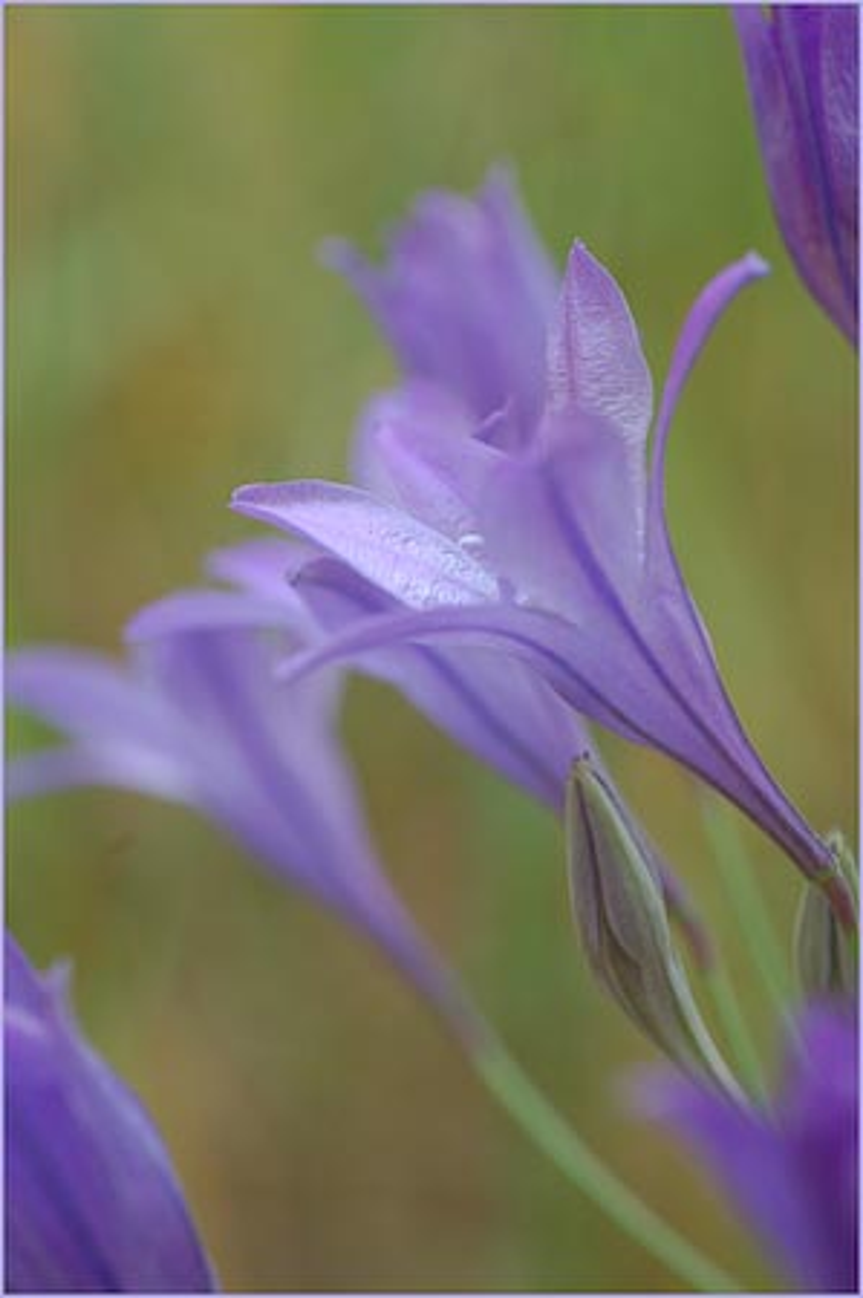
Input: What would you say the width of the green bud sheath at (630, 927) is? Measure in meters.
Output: about 0.005 meters
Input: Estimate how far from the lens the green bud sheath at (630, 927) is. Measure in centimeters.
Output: about 18.0 centimeters
